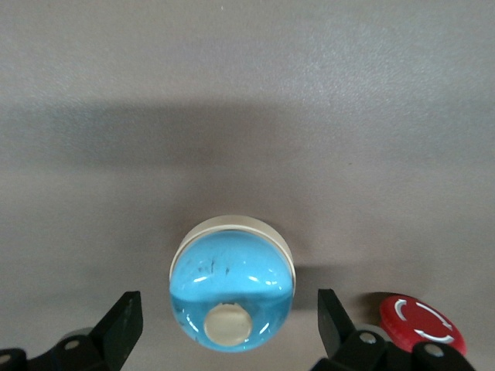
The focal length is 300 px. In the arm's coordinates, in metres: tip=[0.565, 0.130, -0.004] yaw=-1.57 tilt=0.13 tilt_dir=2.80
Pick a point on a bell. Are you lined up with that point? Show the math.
Bell: pixel (230, 290)
Spot straight below the gripper: (229, 295)
Gap right in the image ≈ 0.005 m
Gap up in the image ≈ 0.026 m
Image right, in the arm's axes = (cos(yaw), sin(yaw)) = (cos(-1.57), sin(-1.57)) = (0.001, -1.000)
Image up, in the arm's axes = (-sin(yaw), cos(yaw)) = (1.000, 0.001)
Move = gap right * image right + gap up * image up = 0.005 * (0.001, -1.000) + 0.026 * (1.000, 0.001) = (0.026, -0.005) m
New position = tip + move = (0.565, 0.130) + (0.026, -0.005) = (0.591, 0.125) m
Length of the move = sqrt(0.026^2 + (-0.005)^2) = 0.026 m
Lined up (within 0.02 m)? 0.026 >= 0.02, so no
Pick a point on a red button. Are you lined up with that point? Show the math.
Red button: pixel (418, 320)
Spot straight below the gripper: (229, 295)
Gap right in the image ≈ 0.094 m
Gap up in the image ≈ -0.002 m
Image right, in the arm's axes = (cos(yaw), sin(yaw)) = (cos(-1.57), sin(-1.57)) = (0.001, -1.000)
Image up, in the arm's axes = (-sin(yaw), cos(yaw)) = (1.000, 0.001)
Move = gap right * image right + gap up * image up = 0.094 * (0.001, -1.000) + (-0.002) * (1.000, 0.001) = (-0.002, -0.094) m
New position = tip + move = (0.565, 0.130) + (-0.002, -0.094) = (0.563, 0.036) m
Length of the move = sqrt((-0.002)^2 + (-0.094)^2) = 0.094 m
Lined up (within 0.02 m)? 0.094 >= 0.02, so no
